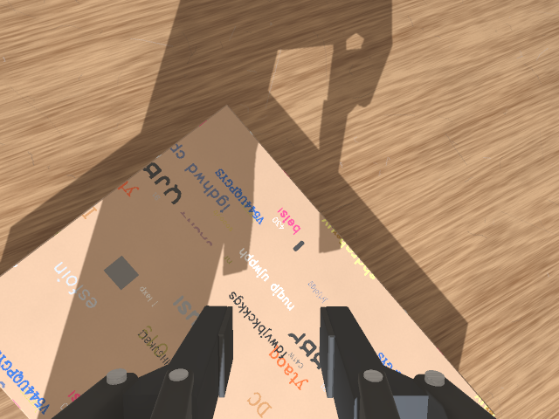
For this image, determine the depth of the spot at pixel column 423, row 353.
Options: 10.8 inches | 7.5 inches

7.5 inches

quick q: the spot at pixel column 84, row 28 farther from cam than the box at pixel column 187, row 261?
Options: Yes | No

Yes

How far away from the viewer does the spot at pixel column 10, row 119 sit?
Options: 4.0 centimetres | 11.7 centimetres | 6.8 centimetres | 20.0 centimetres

20.0 centimetres

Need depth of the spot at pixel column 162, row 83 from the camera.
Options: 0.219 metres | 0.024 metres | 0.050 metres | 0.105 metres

0.219 metres

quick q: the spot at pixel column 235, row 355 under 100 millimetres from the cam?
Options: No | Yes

No

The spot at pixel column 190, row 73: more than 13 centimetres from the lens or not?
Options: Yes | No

Yes

